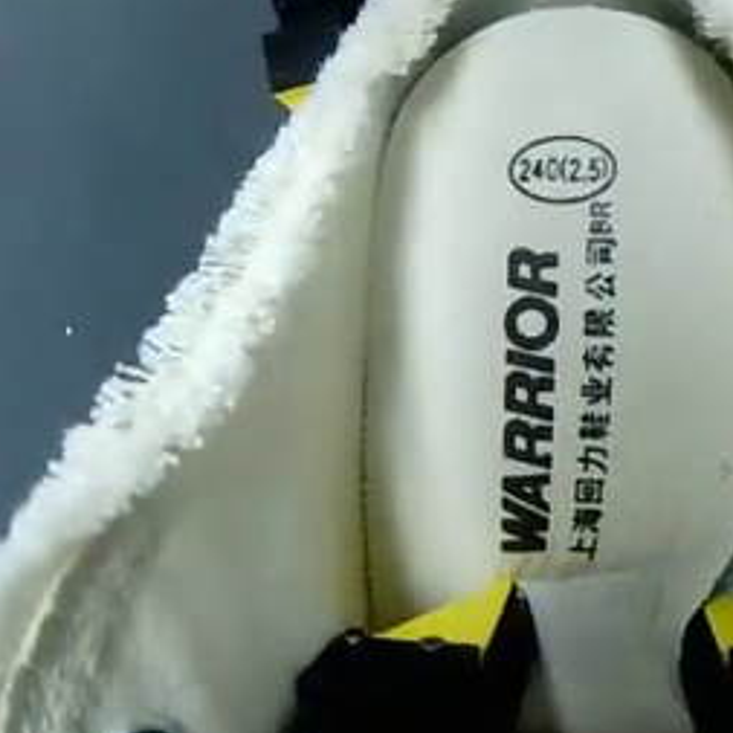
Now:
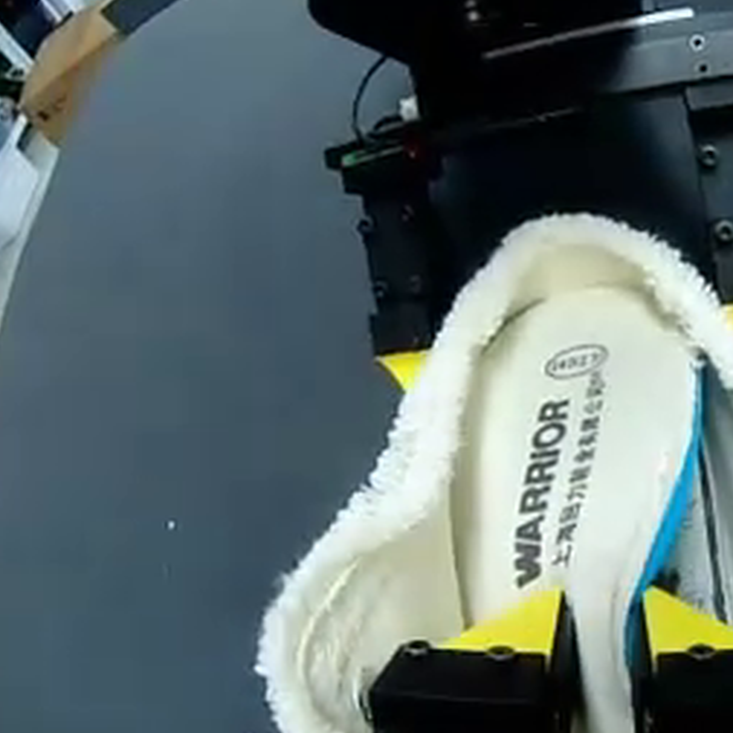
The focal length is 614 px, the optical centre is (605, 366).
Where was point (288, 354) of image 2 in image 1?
[198, 104]
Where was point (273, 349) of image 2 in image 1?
[184, 99]
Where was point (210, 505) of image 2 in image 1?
[109, 306]
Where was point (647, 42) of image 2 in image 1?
out of view
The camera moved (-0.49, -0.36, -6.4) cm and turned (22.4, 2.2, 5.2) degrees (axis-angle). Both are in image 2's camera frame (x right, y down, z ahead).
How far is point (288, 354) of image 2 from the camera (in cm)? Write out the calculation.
Same point in image 1: (198, 104)
Lens distortion: too large to triangulate
Estimated depth: about 21.1 cm
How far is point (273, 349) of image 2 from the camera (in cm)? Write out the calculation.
Same point in image 1: (184, 99)
Lens distortion: too large to triangulate
Estimated depth: about 21.3 cm
